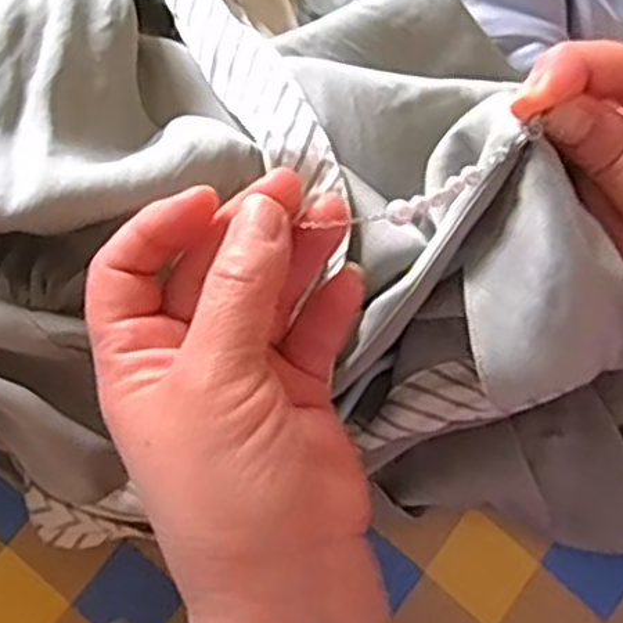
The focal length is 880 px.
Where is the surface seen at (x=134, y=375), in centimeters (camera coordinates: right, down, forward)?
(-5.1, 1.8, 25.2)

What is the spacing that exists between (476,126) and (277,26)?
113 mm

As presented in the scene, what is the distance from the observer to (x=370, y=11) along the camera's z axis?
335mm

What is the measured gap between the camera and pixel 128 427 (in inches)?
9.73

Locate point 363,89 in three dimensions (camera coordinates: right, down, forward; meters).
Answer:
(0.018, -0.082, 0.321)

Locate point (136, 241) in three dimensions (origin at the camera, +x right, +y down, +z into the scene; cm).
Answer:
(-5.2, -2.1, 25.7)

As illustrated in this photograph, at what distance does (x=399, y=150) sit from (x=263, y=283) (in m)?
0.10

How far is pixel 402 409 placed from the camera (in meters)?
0.32

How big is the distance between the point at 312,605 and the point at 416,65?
0.20 meters

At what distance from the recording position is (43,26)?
0.994ft

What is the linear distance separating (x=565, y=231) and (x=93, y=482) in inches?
6.41

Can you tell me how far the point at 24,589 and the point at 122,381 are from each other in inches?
5.04

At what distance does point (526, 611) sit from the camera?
1.177 ft

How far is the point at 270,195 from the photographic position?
0.25 meters

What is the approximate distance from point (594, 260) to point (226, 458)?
121 millimetres

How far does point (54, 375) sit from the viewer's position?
287 mm

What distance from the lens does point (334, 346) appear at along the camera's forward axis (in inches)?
11.00

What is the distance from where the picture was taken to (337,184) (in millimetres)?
308
